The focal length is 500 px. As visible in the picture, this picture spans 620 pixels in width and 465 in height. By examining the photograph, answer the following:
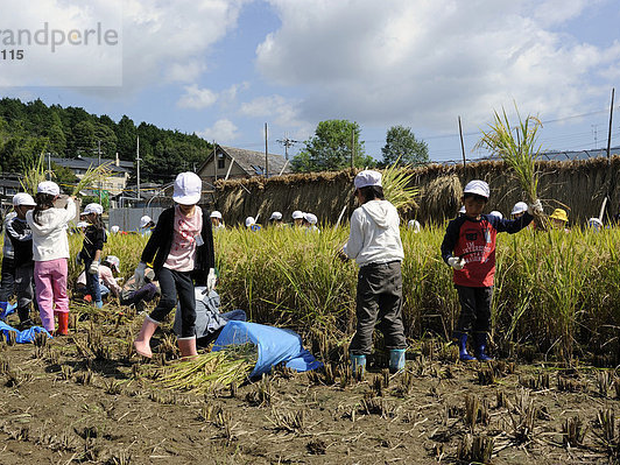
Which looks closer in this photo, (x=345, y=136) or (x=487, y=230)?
(x=487, y=230)

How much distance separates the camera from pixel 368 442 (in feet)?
8.68

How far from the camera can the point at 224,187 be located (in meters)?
18.0

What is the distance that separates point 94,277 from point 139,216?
25.7m

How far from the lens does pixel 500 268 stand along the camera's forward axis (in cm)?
445

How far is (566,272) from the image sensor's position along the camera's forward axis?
13.0 feet

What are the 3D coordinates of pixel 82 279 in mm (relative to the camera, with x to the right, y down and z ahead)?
(-3480, 711, 7486)

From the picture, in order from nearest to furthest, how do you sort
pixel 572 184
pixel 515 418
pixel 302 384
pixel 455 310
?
pixel 515 418
pixel 302 384
pixel 455 310
pixel 572 184

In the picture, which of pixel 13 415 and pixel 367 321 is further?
pixel 367 321

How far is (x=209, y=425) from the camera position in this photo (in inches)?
114

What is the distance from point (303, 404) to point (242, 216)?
47.5 ft

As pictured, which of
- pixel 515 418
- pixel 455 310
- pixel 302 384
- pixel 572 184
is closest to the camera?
pixel 515 418

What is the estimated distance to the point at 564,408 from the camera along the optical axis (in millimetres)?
3067

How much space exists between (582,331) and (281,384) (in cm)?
259

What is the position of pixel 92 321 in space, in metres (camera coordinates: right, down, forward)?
(-2.65, 1.08, 5.97)

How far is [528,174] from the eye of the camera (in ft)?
13.9

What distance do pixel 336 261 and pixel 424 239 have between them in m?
0.96

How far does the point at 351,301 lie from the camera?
487 cm

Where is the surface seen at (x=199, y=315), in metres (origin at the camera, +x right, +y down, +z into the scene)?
(-1.00, 0.75, 4.48)

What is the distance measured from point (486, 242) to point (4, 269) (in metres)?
5.42

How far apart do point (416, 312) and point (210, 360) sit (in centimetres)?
204

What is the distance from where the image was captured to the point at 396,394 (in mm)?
3391

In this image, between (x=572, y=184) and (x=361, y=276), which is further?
(x=572, y=184)
